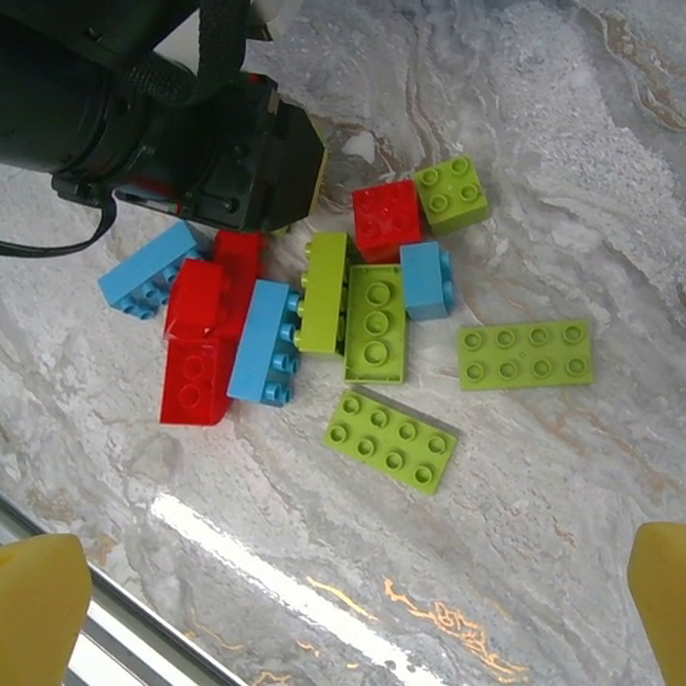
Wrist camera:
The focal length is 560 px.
[request] Would the tool's pointing direction hit within 3.9 cm of the light blue lego near (266,365)?
[reply] No
[request] Would the tool's pointing direction hit within 4 cm of the red lego near (386,210)?
[reply] Yes
[request] Lateral offset, tool tip to the light blue brick near (136,286)? (in cm) Round it.
[reply] left by 12
[request] Gripper aimed at the lime brick near (542,353), within 5 cm?
[reply] No
[request] Tell me how much farther the gripper must advance to line up with the light blue lego near (266,365). (in cm) Round it. Leave out the unit.
[reply] 18
